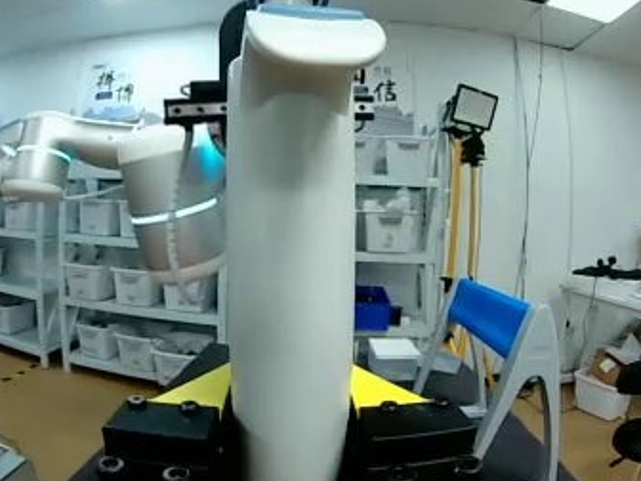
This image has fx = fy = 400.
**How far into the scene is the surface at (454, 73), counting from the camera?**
267.9 cm

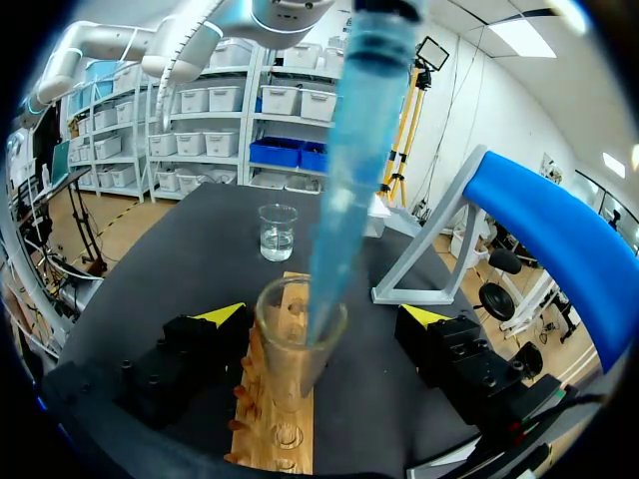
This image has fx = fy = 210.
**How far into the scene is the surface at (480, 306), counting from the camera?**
102.5 cm

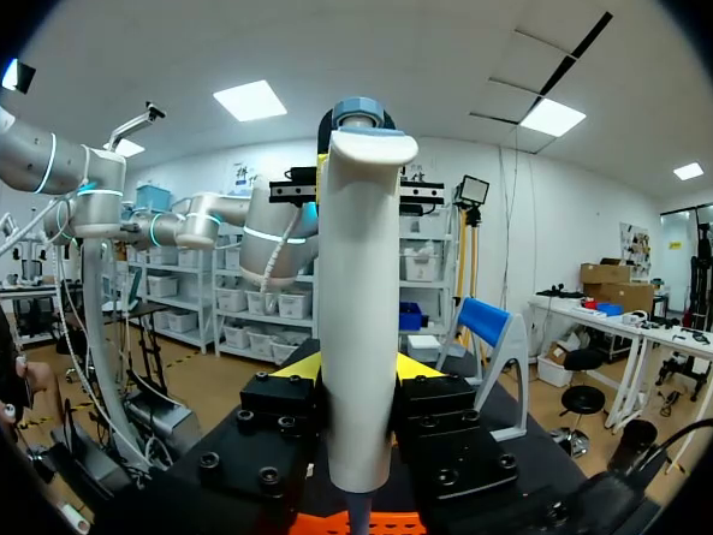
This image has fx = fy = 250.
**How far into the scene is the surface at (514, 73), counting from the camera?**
127.0 cm

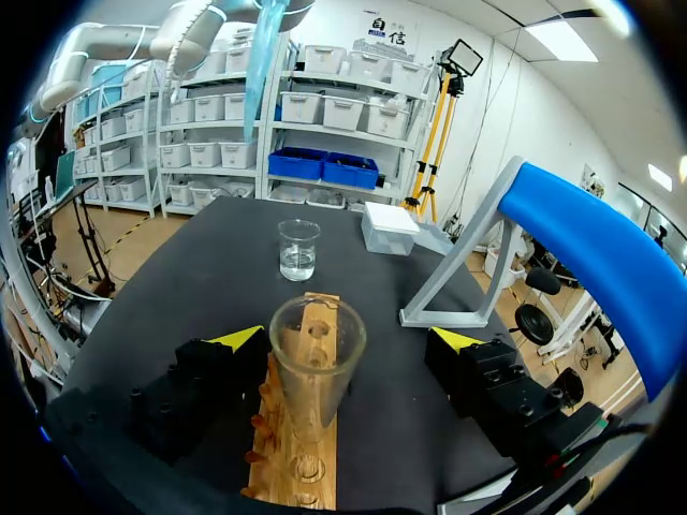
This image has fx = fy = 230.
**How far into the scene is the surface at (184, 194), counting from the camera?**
173.6 cm

